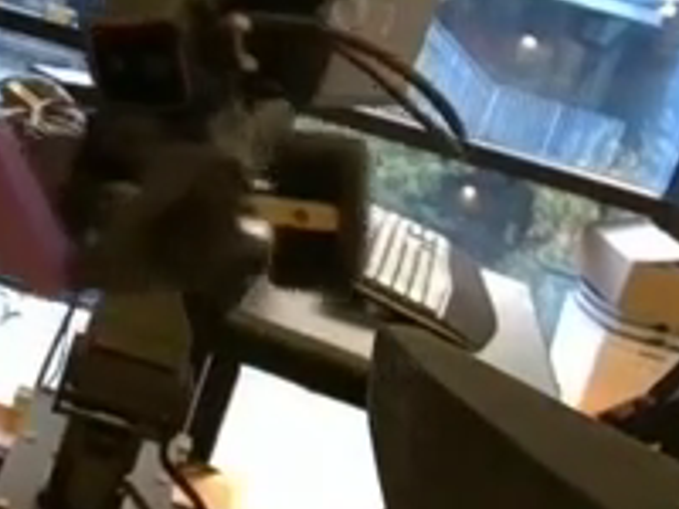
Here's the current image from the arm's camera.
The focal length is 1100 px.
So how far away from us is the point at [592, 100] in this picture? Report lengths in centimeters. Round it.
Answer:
Roughly 365 cm.
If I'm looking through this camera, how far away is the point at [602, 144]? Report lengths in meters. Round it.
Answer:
Roughly 3.70 m.
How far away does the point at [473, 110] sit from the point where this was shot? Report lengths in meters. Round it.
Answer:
Roughly 3.60 m.
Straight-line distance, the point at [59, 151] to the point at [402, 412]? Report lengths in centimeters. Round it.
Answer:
Roughly 39 cm.
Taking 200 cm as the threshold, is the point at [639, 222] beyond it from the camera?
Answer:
Yes.
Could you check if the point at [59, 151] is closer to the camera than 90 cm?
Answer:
Yes.
